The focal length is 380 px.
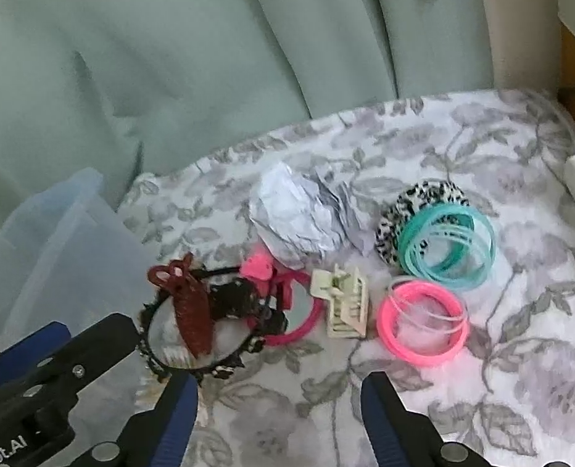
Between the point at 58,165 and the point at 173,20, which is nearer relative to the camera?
the point at 173,20

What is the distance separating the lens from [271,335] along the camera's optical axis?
307 mm

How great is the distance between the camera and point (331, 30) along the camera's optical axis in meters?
0.364

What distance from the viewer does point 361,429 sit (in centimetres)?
22.7

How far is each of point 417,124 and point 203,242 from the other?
286 millimetres

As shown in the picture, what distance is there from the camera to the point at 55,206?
14.13 inches

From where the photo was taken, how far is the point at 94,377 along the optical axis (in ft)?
0.417

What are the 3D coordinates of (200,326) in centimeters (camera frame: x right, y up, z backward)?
(-7.7, -8.1, -32.1)

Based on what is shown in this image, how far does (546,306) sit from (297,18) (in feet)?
1.155

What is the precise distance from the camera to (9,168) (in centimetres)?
45.6

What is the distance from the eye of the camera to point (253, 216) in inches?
12.42

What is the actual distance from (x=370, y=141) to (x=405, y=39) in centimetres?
12.8

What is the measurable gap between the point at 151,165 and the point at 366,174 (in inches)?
14.54

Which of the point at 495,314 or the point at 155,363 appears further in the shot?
the point at 155,363

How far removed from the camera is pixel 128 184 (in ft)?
1.964

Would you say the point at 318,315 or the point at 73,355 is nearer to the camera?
the point at 73,355

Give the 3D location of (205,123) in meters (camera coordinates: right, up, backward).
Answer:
(-0.111, 0.153, -0.500)
